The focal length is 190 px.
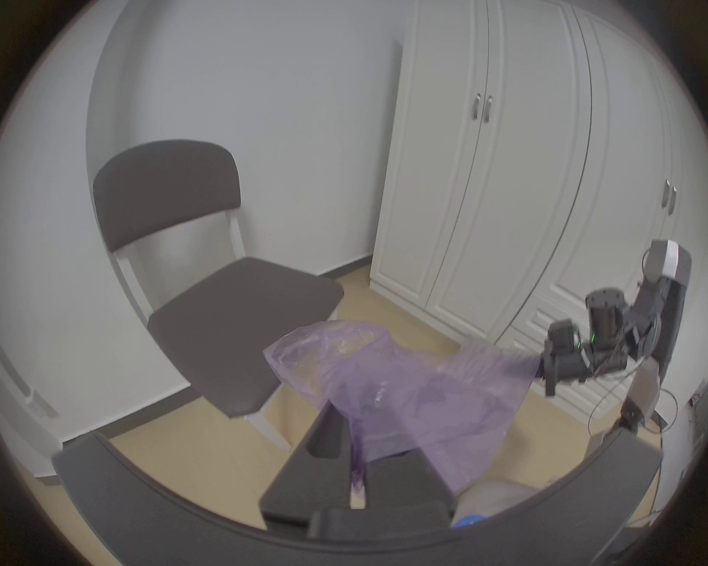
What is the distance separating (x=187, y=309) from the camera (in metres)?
0.347

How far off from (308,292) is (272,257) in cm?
53.1

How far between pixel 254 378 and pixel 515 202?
907 millimetres

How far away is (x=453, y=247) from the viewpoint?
0.771 metres

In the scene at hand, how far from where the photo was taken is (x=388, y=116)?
925mm

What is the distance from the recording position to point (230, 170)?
17.08 inches

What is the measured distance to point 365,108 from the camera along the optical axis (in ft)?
2.618

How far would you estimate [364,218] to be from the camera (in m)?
1.233

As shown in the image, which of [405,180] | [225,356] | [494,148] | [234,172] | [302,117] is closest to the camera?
[225,356]

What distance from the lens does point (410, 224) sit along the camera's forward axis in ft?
2.888

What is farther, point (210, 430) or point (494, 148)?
point (494, 148)

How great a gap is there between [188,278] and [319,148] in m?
0.802

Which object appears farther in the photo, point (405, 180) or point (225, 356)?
point (405, 180)

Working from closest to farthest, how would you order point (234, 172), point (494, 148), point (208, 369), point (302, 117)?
point (208, 369) → point (234, 172) → point (494, 148) → point (302, 117)

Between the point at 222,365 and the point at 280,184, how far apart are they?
0.738 m

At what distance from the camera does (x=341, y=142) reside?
32.58 inches

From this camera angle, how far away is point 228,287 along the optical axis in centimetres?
42.8

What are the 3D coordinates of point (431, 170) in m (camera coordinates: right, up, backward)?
(0.339, 0.484, -0.708)

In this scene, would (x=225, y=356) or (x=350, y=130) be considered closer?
(x=225, y=356)

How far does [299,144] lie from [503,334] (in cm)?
123.6

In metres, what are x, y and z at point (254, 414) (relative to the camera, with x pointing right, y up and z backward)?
(-0.167, -0.224, -0.265)

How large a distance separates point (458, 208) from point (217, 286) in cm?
88.4

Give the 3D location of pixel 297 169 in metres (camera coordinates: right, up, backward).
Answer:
(-0.244, 0.508, -0.754)
